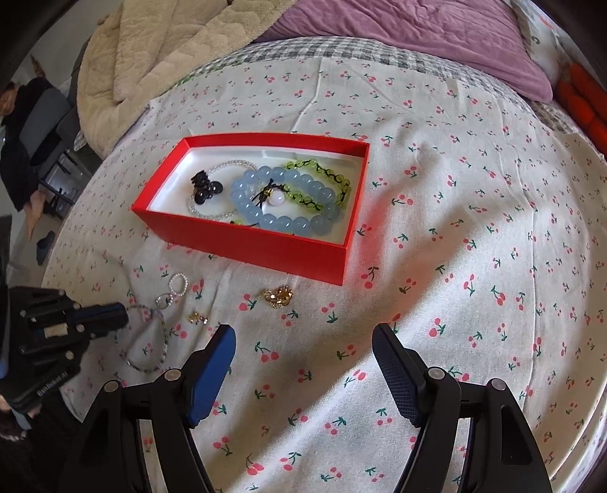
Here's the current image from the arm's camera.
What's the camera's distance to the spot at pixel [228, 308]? Depth: 17.1 centimetres.
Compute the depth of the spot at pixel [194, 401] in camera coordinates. It's 6.3 centimetres away.
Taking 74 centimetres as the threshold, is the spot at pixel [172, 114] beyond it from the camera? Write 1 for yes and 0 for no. 0
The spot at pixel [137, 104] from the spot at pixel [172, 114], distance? I'd say 18.8 centimetres.
